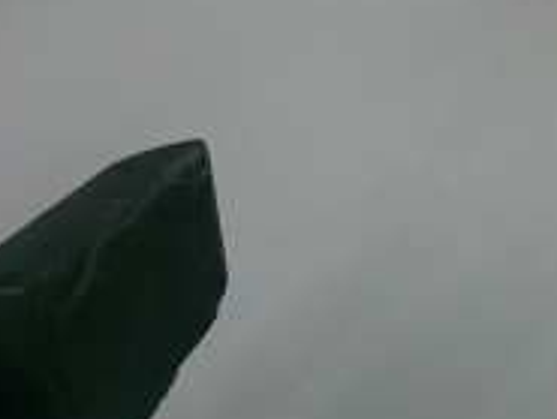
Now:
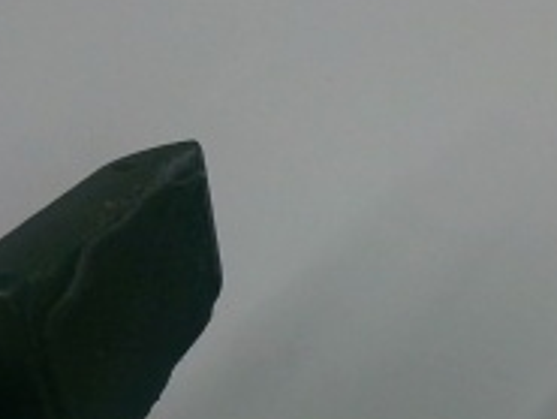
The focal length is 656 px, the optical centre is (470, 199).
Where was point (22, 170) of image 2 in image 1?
[120, 147]
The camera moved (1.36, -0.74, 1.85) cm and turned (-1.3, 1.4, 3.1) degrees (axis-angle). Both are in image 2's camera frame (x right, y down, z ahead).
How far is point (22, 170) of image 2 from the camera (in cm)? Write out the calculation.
Same point in image 1: (120, 147)
Lens distortion: small
Corrected for the turn = (120, 147) rotated by (1.3, -1.4, -3.1) degrees = (96, 151)
Disparity in x = 96 − 22 = 74 px
Pixels from centre = 96 − 470 = -374 px
Depth = (focal length × move right − pixels from centre × move ahead) ÷ disparity = (656 × 1.36 − (-374) × 1.85) ÷ 74 = (892.16 − (-691.9)) ÷ 74 = 1584.06 ÷ 74 = 21.4 cm
